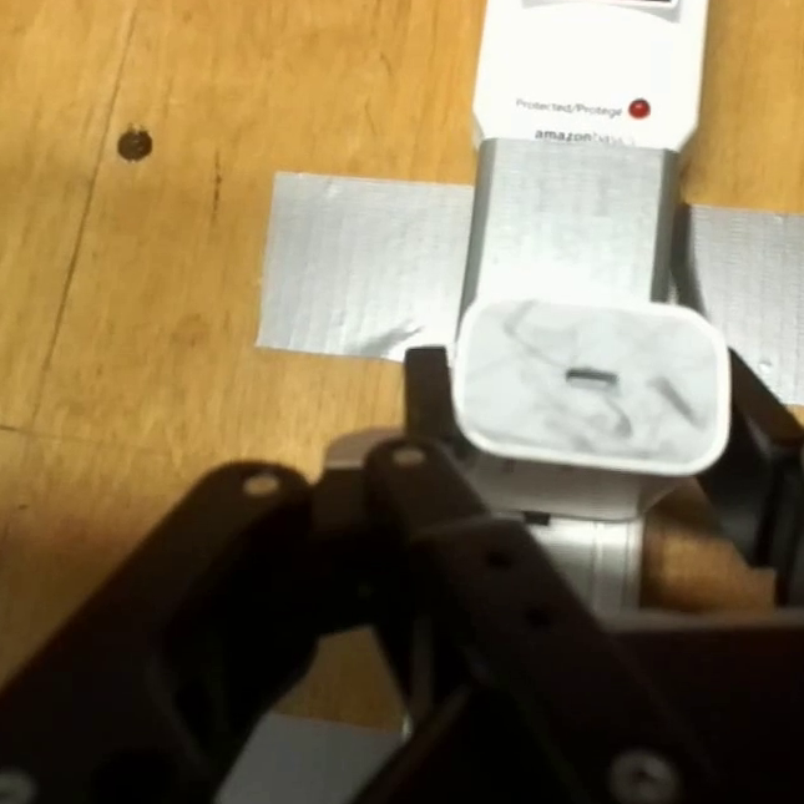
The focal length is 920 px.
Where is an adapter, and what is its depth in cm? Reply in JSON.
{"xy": [593, 64], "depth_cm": 20.4}
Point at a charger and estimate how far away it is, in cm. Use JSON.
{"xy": [620, 406], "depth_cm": 13.9}
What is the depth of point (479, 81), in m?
0.208
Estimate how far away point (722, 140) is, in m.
0.227
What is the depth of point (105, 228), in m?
0.239
